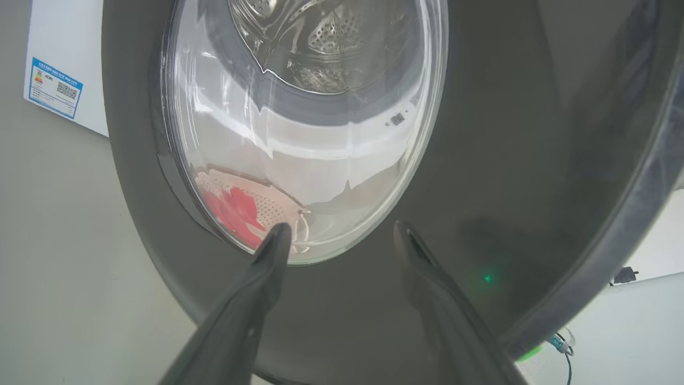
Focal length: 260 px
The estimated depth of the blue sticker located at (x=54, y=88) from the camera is 38.4 cm.
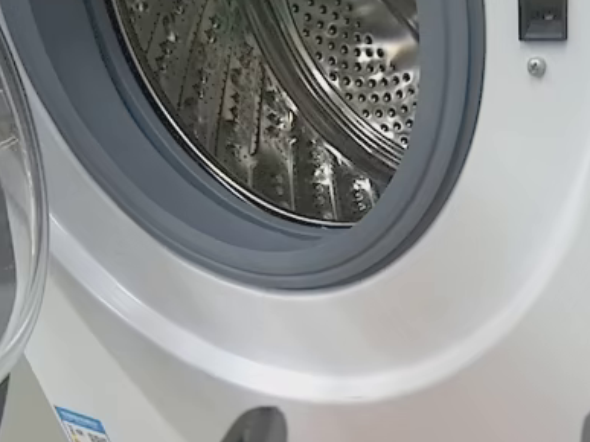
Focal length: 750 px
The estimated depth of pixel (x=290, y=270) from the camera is 50.4 cm.
